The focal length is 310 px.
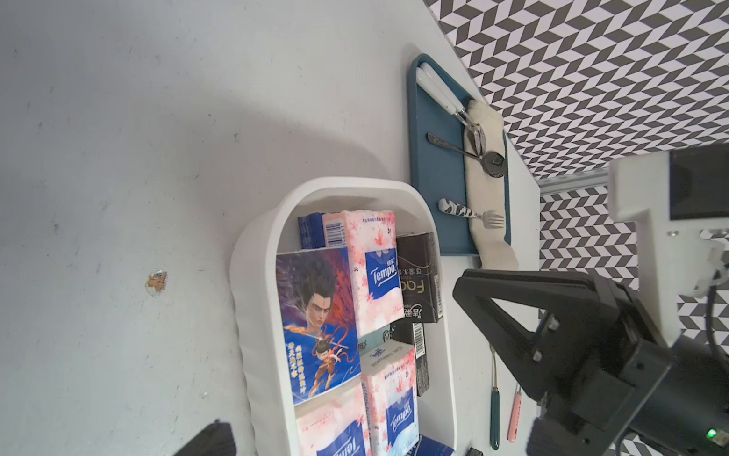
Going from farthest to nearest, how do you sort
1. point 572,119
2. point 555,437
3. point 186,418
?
1. point 572,119
2. point 186,418
3. point 555,437

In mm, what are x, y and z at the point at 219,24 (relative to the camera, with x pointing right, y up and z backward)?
(-91, 119, -201)

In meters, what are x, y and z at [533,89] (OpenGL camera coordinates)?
(0.293, 0.223, -0.564)

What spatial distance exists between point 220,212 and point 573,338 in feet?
0.70

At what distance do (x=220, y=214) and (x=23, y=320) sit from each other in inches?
3.74

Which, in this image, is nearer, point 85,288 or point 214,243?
point 85,288

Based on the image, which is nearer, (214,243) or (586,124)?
(214,243)

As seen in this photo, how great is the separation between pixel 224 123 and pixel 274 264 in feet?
0.34

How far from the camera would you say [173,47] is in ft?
0.58

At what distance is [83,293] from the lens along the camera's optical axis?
0.458 feet

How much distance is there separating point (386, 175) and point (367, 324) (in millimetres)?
170

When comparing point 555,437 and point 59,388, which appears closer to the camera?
point 555,437

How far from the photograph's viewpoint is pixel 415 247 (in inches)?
9.43

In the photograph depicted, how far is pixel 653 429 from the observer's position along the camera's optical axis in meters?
0.16

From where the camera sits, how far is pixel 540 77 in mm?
538

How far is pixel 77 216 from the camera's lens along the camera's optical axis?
0.14 m

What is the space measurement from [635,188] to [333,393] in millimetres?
190

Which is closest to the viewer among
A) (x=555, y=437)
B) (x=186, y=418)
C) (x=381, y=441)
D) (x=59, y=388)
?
(x=555, y=437)

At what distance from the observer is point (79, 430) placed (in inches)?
5.27

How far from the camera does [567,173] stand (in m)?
0.80

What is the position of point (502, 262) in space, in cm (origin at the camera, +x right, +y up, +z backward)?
(20.8, -5.0, -47.8)

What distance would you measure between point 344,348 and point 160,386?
0.327ft

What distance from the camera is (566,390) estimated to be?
0.561 feet
